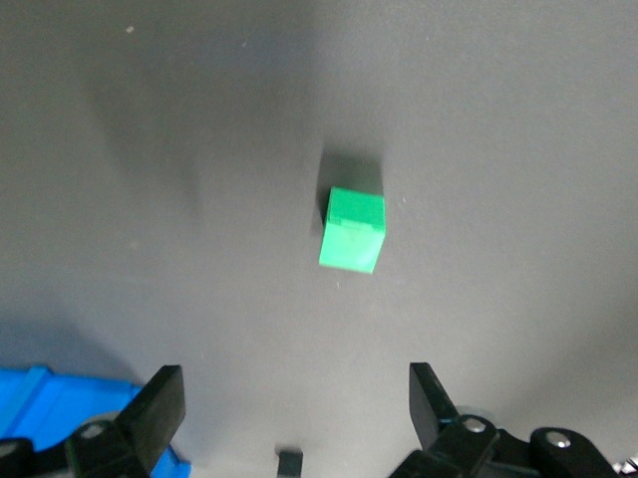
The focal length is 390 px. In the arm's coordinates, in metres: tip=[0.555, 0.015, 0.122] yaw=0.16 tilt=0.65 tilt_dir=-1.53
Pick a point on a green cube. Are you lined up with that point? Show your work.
Green cube: at (355, 218)
Where the gripper would land, going straight down: (321, 209)
Offset right in the image ≈ 0.022 m
Offset up in the image ≈ 0.015 m, after correcting for the viewing angle (in raw pixels, the point is below the landing spot)
Image right, in the arm's axes = (cos(yaw), sin(yaw)) = (cos(0.16), sin(0.16)) = (0.987, 0.159)
Image up, in the arm's axes = (-sin(yaw), cos(yaw)) = (-0.159, 0.987)
Move = offset right × image right + offset up × image up = 0.022 × (0.987, 0.159) + 0.015 × (-0.159, 0.987) = (0.019, 0.018) m
Goal = tip + move = (0.555, 0.015) + (0.019, 0.018) = (0.574, 0.033) m
Length of the move = √(0.019² + 0.018²) = 0.026 m
Lined up (within 0.02 m)? 0.026 ≥ 0.02, so no
